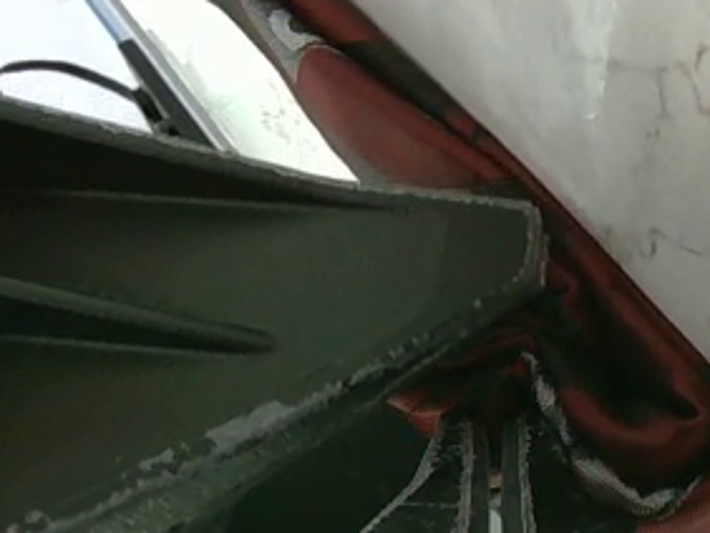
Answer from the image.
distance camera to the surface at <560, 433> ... 12.2 cm.
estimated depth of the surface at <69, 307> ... 12.3 cm.
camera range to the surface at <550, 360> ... 13.7 cm.
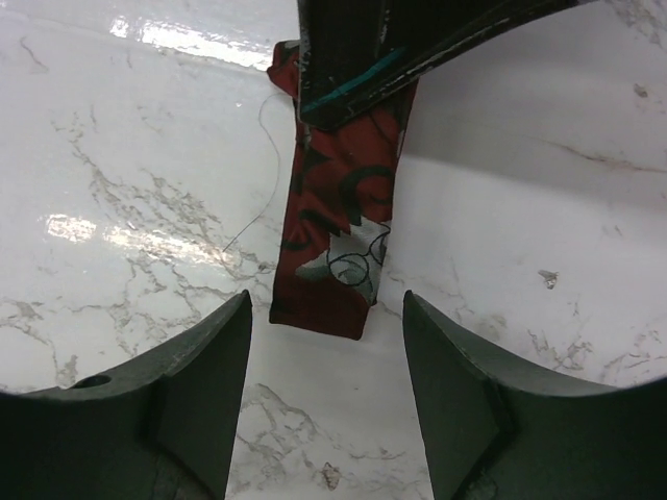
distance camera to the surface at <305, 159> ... 14.5 cm.
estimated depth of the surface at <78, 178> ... 15.9 cm.
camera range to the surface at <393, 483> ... 18.0 cm.
